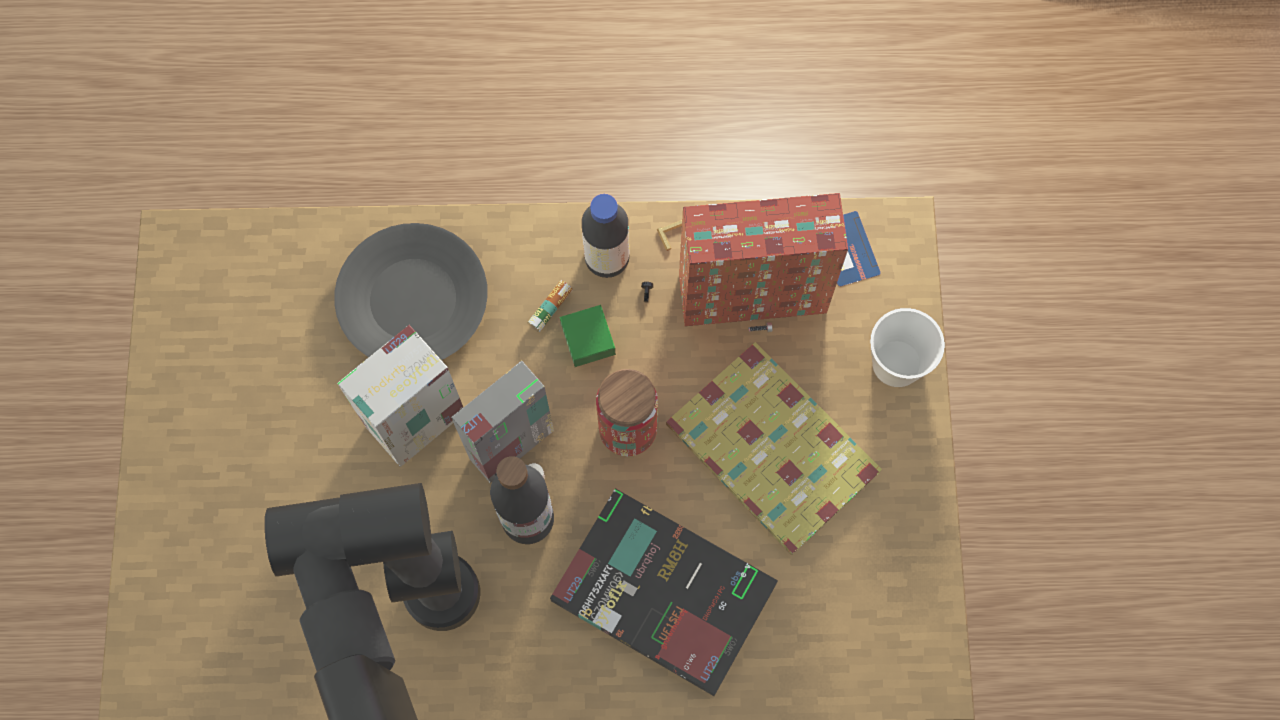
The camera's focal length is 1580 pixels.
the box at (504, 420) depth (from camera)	1.65 metres
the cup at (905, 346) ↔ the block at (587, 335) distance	0.37 metres
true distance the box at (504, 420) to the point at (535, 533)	0.16 metres
